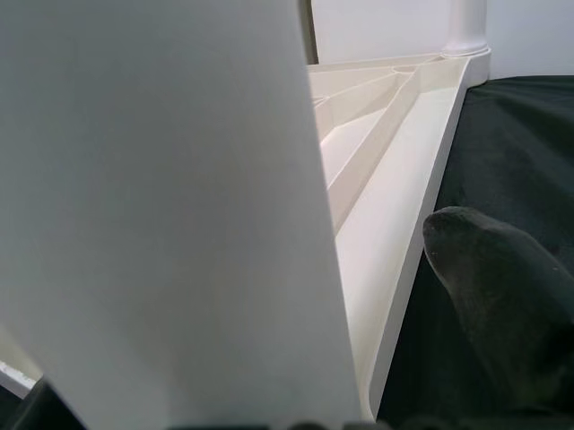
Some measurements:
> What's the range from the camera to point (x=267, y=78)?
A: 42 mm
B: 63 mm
B
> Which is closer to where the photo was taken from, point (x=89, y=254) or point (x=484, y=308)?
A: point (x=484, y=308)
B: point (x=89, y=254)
B
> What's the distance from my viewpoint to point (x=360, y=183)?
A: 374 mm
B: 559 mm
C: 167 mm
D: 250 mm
D
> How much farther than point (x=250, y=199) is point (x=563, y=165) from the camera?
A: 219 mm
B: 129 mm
A
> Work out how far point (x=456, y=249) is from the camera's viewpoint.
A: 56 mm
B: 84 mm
B
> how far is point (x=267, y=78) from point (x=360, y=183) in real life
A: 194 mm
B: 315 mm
A
